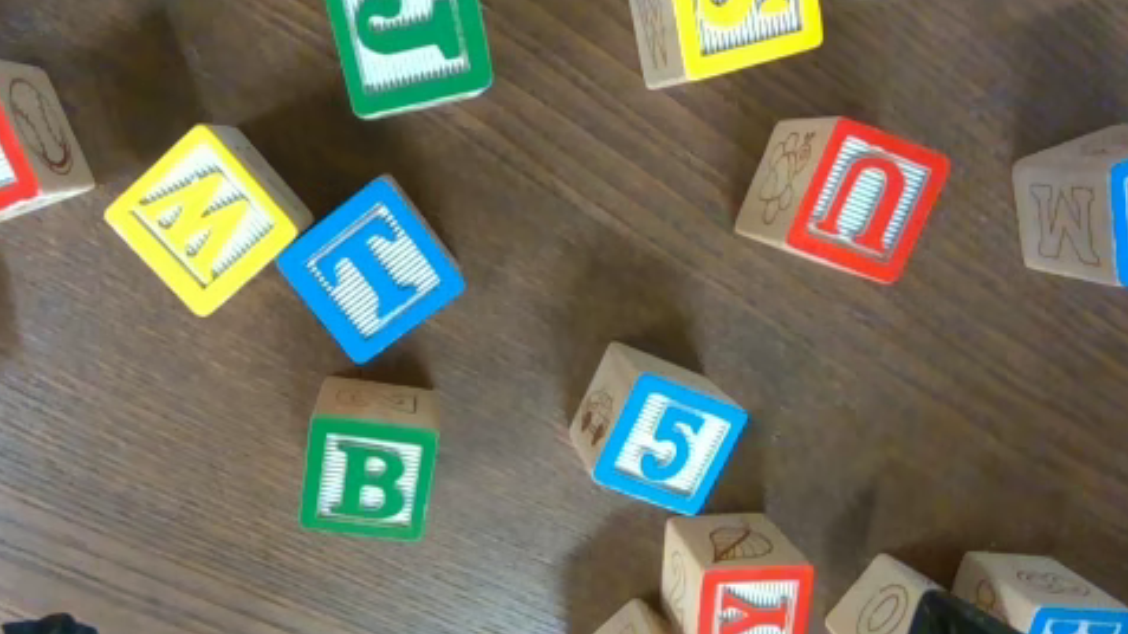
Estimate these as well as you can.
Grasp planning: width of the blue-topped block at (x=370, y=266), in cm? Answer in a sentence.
Side to side, the width of the blue-topped block at (x=370, y=266) is about 3.1cm.
